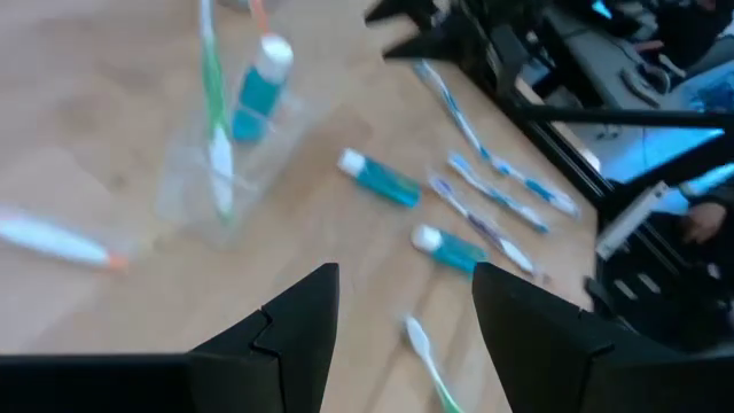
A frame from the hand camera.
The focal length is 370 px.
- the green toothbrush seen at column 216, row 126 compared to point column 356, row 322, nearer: the green toothbrush seen at column 216, row 126
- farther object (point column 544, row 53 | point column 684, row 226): point column 544, row 53
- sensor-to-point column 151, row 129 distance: 286 millimeters
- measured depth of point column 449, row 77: 589 millimeters
